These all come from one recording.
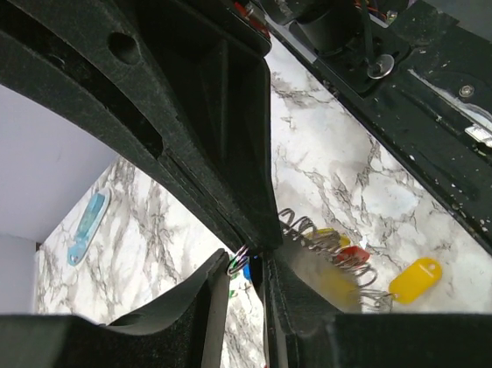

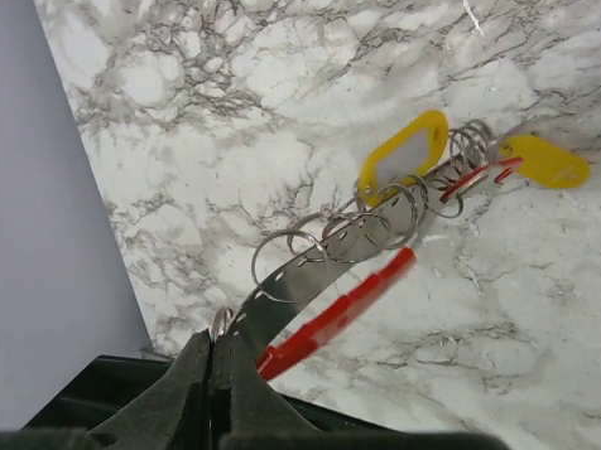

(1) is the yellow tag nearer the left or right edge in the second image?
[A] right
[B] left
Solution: A
